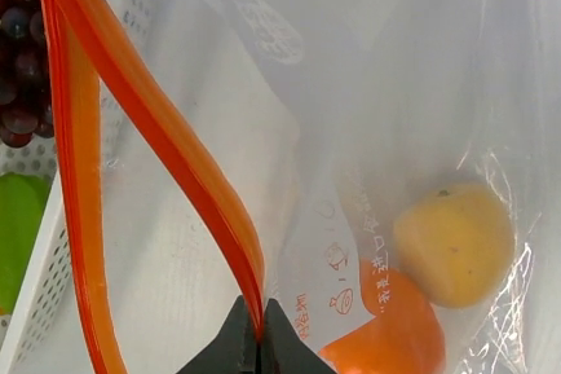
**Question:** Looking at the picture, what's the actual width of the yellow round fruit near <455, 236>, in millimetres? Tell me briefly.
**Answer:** Roughly 66 mm.

